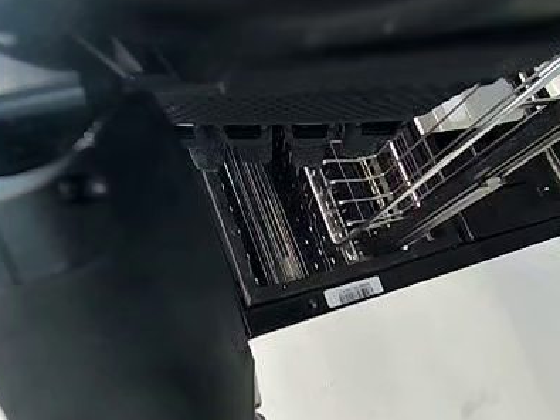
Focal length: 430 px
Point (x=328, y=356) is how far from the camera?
~31.2 cm

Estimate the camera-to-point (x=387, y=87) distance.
~6.4 cm

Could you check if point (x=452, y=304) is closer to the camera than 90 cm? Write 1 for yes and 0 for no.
1

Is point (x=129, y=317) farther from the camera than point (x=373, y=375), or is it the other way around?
point (x=373, y=375)

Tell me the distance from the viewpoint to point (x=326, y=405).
~29.3 cm

